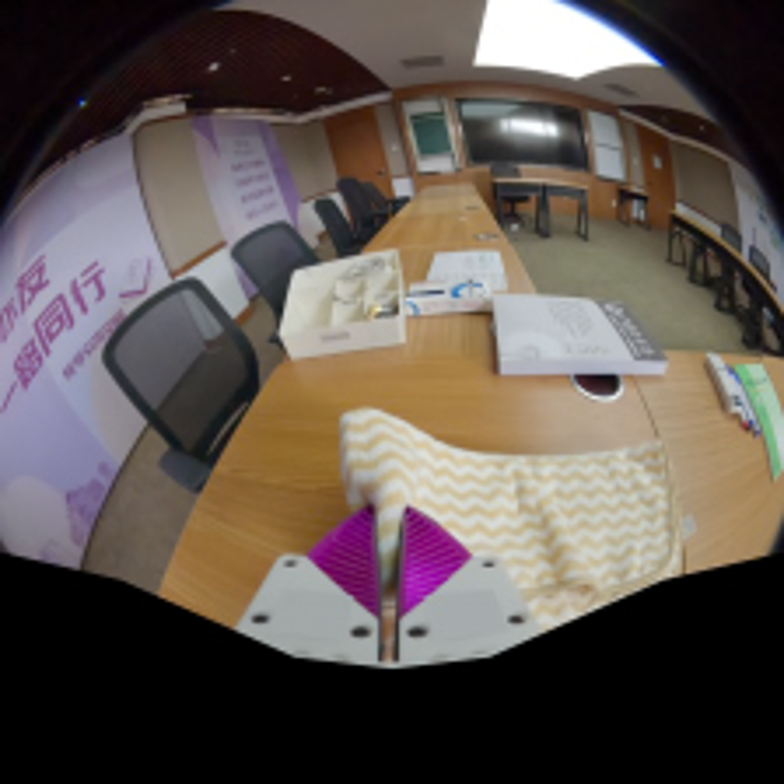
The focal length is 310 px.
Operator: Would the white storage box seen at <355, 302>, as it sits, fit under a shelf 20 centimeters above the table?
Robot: Yes
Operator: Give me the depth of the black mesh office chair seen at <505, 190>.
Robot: Approx. 282.9 centimeters
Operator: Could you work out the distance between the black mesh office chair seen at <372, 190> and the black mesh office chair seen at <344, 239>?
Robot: Approx. 150.4 centimeters
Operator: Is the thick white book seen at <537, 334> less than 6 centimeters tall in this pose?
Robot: Yes
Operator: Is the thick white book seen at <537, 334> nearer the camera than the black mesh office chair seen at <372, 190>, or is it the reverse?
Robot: The thick white book
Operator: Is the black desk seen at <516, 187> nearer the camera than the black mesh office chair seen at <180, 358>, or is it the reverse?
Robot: The black mesh office chair
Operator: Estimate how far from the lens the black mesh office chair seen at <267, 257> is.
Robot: Approx. 118.9 centimeters
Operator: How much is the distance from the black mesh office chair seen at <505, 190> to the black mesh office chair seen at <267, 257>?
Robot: Approx. 304.1 centimeters
